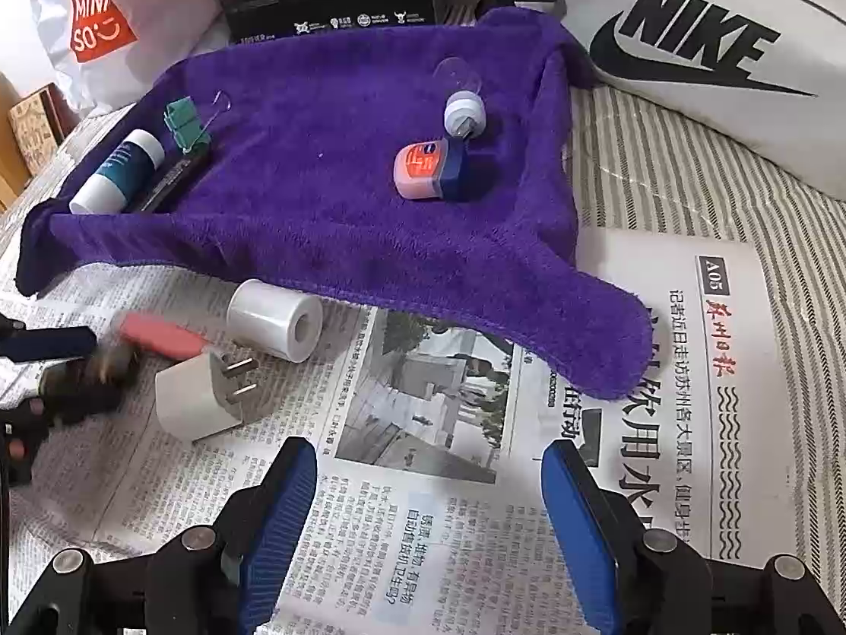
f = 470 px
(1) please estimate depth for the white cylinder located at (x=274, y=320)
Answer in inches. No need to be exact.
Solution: 7 in
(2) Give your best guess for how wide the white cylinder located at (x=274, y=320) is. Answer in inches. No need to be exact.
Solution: 1 in
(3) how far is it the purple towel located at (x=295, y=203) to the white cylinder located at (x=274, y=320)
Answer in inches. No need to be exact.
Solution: 4 in
